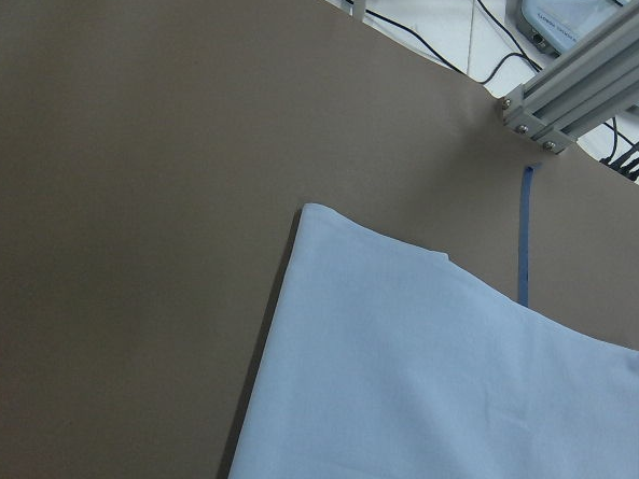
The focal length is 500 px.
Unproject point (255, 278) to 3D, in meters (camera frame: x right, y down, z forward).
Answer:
(-0.036, 0.022, 0.287)

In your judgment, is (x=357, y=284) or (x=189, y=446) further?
(x=357, y=284)

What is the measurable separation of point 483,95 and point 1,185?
1.216 feet

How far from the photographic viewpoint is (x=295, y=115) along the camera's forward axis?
1.124 ft

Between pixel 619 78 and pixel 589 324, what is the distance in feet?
0.626

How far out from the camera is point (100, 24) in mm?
302

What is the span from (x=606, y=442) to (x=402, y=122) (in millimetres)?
281

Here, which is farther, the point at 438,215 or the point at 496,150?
the point at 496,150

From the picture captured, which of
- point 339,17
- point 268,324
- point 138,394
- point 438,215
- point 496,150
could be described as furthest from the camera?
point 496,150

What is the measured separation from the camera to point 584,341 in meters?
0.387

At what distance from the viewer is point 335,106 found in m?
0.362

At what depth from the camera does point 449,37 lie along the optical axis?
0.630 metres

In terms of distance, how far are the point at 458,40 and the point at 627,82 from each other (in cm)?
30.5

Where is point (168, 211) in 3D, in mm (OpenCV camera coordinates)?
(-83, -16, 279)

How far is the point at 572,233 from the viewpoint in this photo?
1.410ft

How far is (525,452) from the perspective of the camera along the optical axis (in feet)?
1.065

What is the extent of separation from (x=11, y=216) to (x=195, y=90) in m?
0.130

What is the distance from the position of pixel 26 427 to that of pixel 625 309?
44.1cm

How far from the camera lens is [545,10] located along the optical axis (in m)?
0.720

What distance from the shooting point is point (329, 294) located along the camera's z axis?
0.304 m

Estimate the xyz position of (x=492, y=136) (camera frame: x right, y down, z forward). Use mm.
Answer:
(149, -89, 428)

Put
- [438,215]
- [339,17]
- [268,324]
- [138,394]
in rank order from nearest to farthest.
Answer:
[138,394] < [268,324] < [438,215] < [339,17]

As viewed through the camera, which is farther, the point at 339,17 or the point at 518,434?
the point at 339,17
